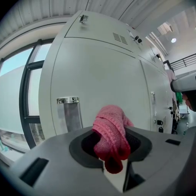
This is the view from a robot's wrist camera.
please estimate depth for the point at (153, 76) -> 20 centimetres
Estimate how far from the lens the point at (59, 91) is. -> 11 centimetres
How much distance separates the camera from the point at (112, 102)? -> 13 centimetres
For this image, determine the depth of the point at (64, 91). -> 11 centimetres
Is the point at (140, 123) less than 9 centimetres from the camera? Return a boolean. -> false
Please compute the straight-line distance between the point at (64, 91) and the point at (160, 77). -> 50 centimetres
